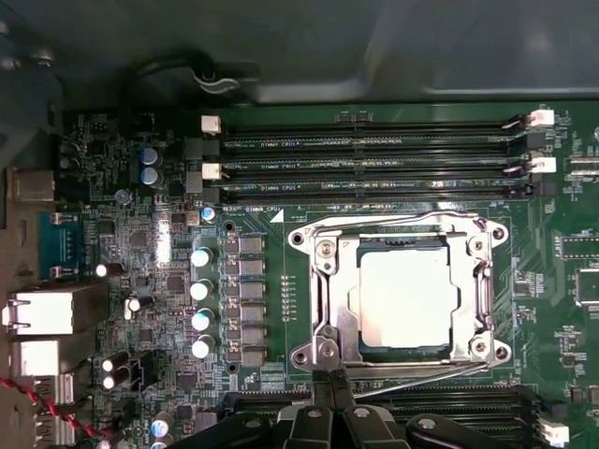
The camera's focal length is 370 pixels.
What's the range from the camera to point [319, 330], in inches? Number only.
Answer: 6.7
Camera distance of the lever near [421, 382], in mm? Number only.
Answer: 171
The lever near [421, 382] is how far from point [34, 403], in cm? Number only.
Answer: 17.1
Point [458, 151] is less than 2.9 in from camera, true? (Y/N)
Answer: N.
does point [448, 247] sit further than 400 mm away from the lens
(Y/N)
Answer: N.
